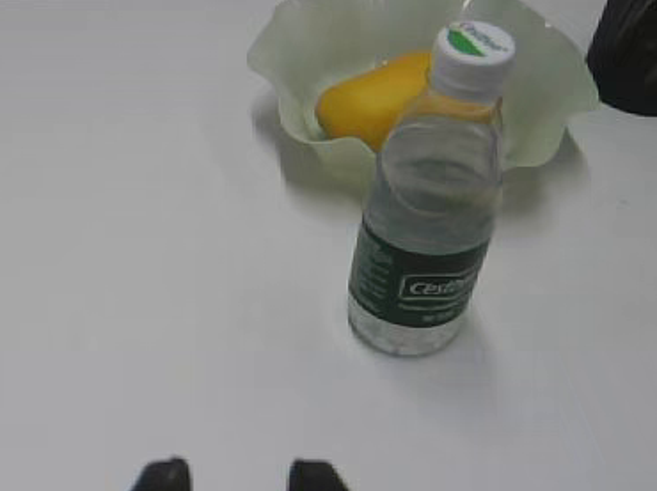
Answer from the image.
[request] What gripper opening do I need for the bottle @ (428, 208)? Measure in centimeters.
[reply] 5.3 centimeters
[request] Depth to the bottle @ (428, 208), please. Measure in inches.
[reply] 14.9 inches
